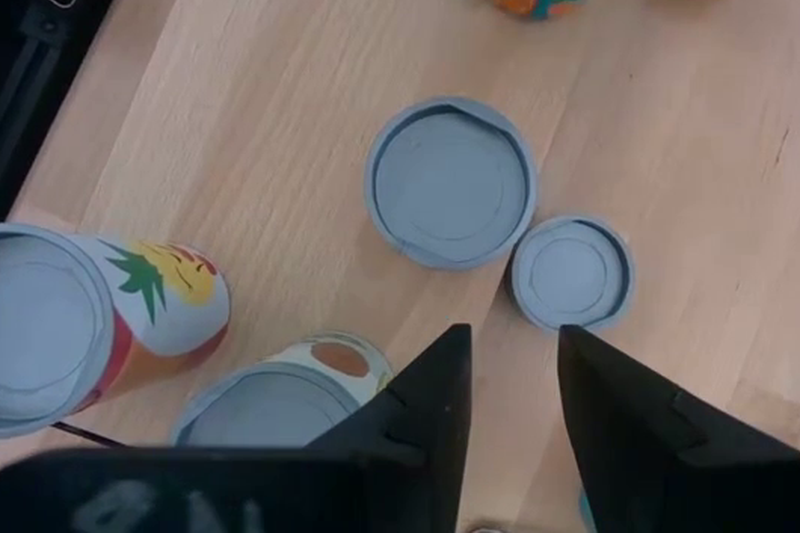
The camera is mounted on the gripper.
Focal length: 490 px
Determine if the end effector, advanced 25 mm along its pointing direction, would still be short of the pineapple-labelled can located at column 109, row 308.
Yes

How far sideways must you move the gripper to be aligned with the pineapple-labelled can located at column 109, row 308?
121 mm to the left

